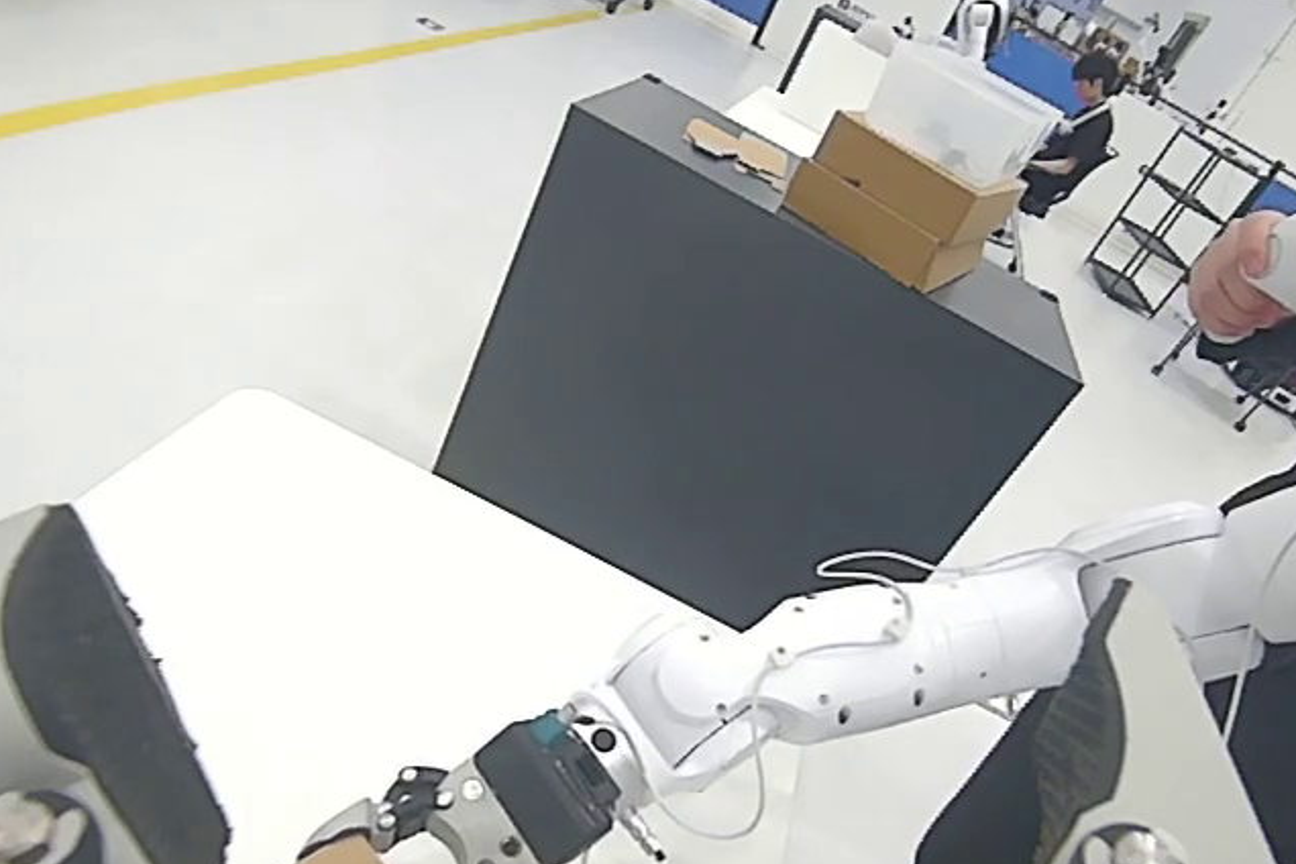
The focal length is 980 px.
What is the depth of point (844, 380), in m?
1.257
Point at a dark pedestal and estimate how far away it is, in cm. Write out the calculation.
Pixel: (702, 394)
Edge pixels: (514, 259), (982, 504)
Size in the image = √((982 − 514)² + (504 − 259)²) = 528 px
True size ≈ 70.4 cm
Distance from the camera = focal length × true size ÷ size in the image = 980 × 70.4 ÷ 528 = 130.7 cm
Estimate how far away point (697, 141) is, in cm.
129.4
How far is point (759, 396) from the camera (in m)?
1.300
